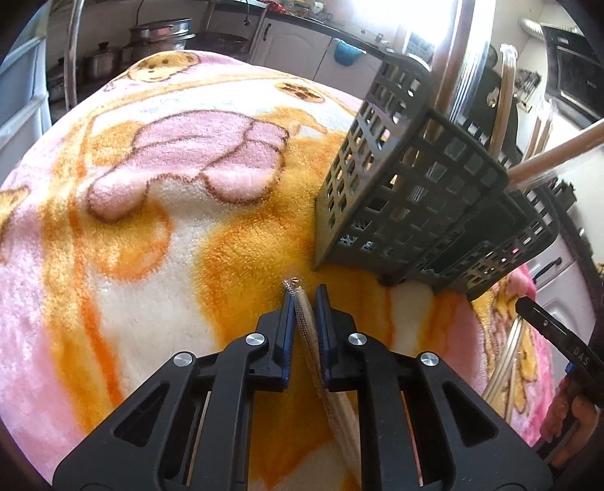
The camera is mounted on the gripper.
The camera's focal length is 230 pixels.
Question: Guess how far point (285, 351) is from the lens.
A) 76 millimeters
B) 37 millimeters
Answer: A) 76 millimeters

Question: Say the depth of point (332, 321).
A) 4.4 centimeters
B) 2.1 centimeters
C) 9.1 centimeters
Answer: C) 9.1 centimeters

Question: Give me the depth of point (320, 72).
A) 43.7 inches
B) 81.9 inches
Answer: A) 43.7 inches

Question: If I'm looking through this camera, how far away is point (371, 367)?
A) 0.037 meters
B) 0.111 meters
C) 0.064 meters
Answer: C) 0.064 meters

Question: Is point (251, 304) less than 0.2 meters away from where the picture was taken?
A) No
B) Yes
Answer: B) Yes

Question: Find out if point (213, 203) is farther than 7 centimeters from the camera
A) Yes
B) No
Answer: A) Yes

